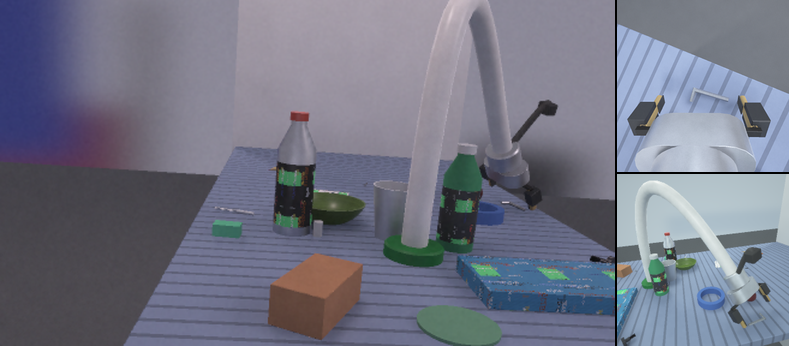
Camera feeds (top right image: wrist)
On which side, left or right, of the fingers is the hex key?
Answer:
right
How far away does the hex key sit from the point where this was shot? Roughly is fine. Write numbers in words.
Answer:
two hundred six millimetres
